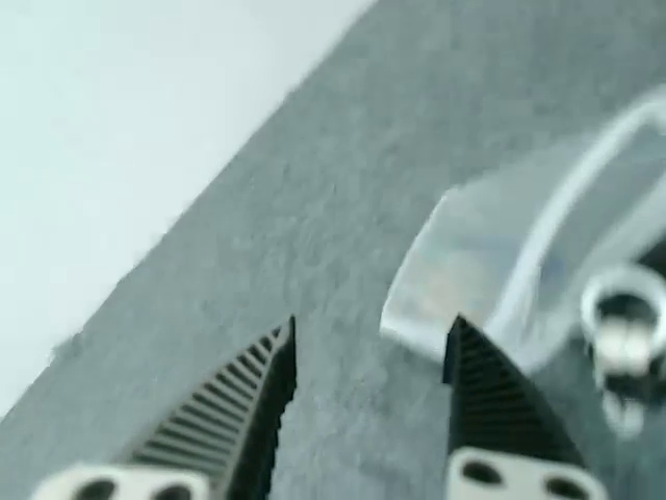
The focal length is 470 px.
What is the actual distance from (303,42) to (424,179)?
24.4 cm

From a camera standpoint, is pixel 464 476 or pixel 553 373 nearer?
pixel 464 476

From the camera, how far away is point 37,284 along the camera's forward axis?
1.645ft

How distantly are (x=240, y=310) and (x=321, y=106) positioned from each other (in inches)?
8.09

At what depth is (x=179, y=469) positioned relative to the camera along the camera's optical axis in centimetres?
7.9

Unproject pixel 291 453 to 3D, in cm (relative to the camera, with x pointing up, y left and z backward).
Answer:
(-14.2, 2.9, -33.7)

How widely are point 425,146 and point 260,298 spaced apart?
0.607 ft

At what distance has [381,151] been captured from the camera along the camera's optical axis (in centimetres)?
39.6

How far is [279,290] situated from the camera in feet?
1.29

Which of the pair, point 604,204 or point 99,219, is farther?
point 99,219

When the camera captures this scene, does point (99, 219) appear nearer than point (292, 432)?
No

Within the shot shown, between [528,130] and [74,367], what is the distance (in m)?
0.47

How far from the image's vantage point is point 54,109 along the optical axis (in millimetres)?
420

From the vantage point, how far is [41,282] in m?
0.50

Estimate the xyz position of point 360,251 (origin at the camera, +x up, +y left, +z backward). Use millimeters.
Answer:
(3, -22, -369)

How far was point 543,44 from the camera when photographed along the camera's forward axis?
36.3 centimetres

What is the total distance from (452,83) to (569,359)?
234mm

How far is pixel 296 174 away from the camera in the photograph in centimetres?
43.0

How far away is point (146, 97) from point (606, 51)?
39.9cm

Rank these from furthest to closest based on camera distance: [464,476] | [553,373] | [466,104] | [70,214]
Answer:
[70,214] > [466,104] > [553,373] > [464,476]

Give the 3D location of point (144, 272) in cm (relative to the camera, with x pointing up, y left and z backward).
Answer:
(-1.8, 19.3, -48.0)

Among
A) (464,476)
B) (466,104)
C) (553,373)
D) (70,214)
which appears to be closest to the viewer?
(464,476)

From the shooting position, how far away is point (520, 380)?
0.09 m
